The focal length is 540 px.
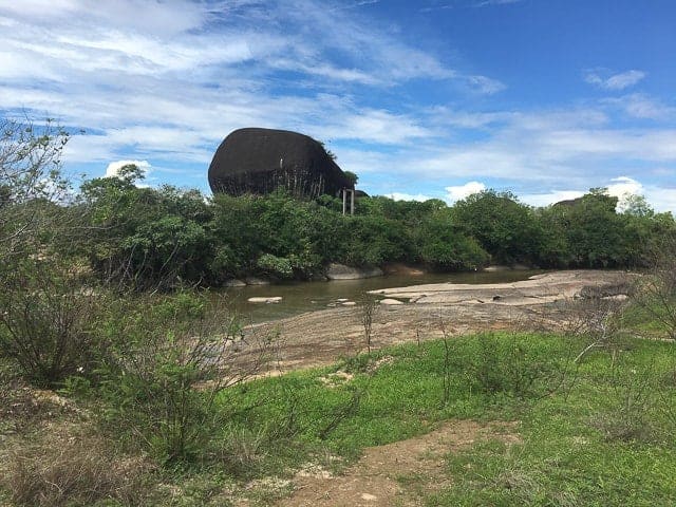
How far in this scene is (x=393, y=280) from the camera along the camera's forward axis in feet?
132

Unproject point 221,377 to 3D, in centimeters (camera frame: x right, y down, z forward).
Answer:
(-122, 129, 562)

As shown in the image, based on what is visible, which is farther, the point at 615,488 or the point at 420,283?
the point at 420,283

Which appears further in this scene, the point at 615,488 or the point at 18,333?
the point at 18,333

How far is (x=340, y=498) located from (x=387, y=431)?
1983 millimetres

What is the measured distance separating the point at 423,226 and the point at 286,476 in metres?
45.0

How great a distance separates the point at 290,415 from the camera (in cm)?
638

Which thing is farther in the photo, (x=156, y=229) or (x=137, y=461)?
(x=156, y=229)

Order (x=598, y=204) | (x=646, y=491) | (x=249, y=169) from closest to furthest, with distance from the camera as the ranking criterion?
1. (x=646, y=491)
2. (x=249, y=169)
3. (x=598, y=204)

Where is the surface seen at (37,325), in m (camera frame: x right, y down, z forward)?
(-3.82, 0.92, 6.87)

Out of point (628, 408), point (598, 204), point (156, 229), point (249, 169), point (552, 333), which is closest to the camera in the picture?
point (628, 408)

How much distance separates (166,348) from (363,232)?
3873 cm

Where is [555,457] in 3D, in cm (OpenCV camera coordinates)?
(211, 199, 526)

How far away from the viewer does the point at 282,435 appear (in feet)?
19.9

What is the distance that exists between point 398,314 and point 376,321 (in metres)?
2.05

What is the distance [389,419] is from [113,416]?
11.6 ft

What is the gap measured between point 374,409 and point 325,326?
9.29 metres

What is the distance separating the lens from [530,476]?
476cm

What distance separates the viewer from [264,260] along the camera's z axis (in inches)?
1416

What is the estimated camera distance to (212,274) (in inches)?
1347

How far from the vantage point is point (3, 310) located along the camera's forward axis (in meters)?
6.61

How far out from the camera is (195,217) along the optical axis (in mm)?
34625

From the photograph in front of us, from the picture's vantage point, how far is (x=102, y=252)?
11008mm
